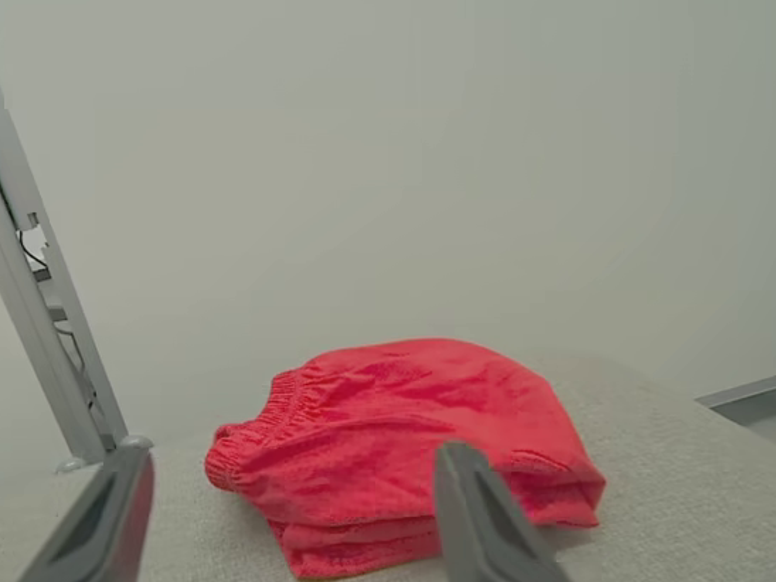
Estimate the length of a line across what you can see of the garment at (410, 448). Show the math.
Physical size: about 15.8 cm
Edge pixels: (220, 487), (567, 417)
Apparent size = sqrt((567 - 220)^2 + (487 - 417)^2) = 354 px
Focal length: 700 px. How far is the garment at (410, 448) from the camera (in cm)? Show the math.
Depth = focal length * physical size / apparent size = 700 * 15.8 / 354 = 31.2 cm
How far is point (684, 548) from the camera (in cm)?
28.4
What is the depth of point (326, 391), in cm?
38.2
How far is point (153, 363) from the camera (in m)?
0.773
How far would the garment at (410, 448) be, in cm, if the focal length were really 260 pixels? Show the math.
Depth = focal length * physical size / apparent size = 260 * 15.8 / 354 = 11.6 cm
